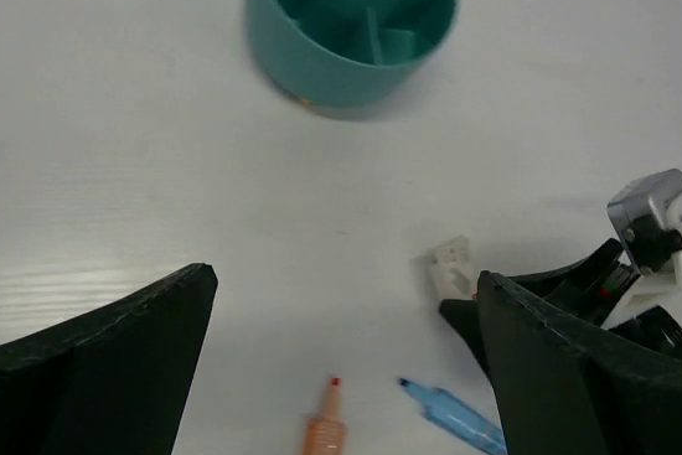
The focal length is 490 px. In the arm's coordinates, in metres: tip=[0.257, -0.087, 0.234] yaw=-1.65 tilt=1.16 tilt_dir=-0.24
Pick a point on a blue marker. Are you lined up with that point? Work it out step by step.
Blue marker: pixel (449, 412)
Spot straight below the gripper: (245, 316)
Offset right in the picture ≈ 0.161 m
Offset up in the picture ≈ -0.069 m
Picture right, in the arm's axes = (cos(yaw), sin(yaw)) = (cos(-1.65), sin(-1.65)) = (-0.079, -0.997)
Picture up, in the arm's axes = (-sin(yaw), cos(yaw)) = (0.997, -0.079)
Move = offset right * picture right + offset up * picture up = 0.161 * (-0.079, -0.997) + (-0.069) * (0.997, -0.079) = (-0.082, -0.155) m
New position = tip + move = (0.257, -0.087) + (-0.082, -0.155) = (0.175, -0.242) m
Distance to move = sqrt((-0.082)^2 + (-0.155)^2) = 0.175 m
Lined up (within 0.02 m)? 0.175 >= 0.02, so no
